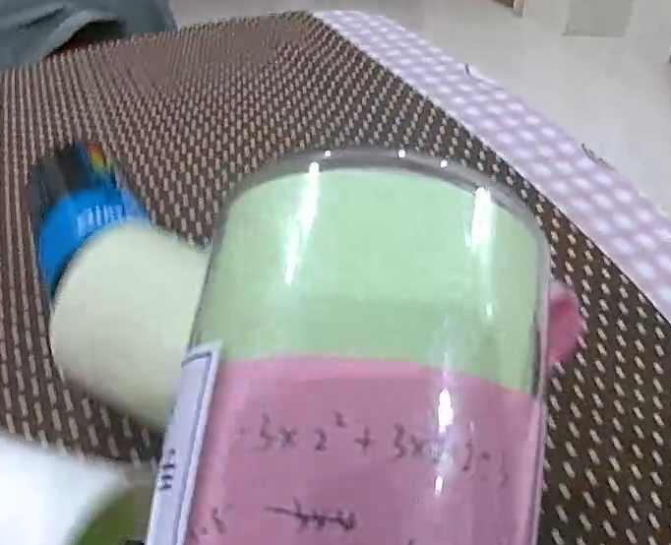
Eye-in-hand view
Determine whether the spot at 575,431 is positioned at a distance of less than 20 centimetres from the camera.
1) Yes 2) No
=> 2)
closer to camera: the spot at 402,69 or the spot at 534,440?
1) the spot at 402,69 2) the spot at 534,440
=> 2)
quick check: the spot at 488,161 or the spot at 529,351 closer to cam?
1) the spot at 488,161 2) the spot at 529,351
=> 2)
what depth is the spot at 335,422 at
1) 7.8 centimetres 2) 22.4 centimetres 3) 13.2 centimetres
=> 1)
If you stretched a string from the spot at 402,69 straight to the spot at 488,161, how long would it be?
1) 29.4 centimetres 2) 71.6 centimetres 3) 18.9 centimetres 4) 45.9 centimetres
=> 3)
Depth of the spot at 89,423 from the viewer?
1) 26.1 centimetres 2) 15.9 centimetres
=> 1)
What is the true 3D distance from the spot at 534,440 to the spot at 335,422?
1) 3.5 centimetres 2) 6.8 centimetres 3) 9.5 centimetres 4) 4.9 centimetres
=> 1)
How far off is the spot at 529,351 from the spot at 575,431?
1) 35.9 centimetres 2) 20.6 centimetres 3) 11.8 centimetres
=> 2)
